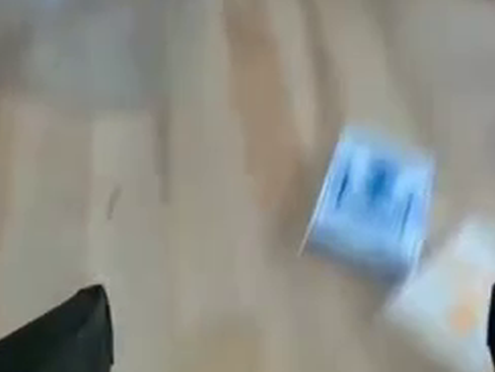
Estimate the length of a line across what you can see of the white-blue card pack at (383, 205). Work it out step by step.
True span ≈ 6.4 cm
Edge pixels: (324, 186), (426, 220)
Span in pixels = √((426 - 324)² + (220 - 186)²) = 108 px
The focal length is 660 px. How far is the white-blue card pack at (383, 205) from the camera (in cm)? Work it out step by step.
Distance from the camera = focal length · true span / span in pixels = 660 · 6.4 / 108 = 39.1 cm
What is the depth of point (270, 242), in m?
0.38
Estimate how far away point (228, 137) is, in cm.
42.2
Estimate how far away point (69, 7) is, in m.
0.46
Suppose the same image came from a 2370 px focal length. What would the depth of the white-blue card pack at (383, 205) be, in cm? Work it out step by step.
Distance from the camera = focal length · true span / span in pixels = 2370 · 6.4 / 108 = 140.4 cm
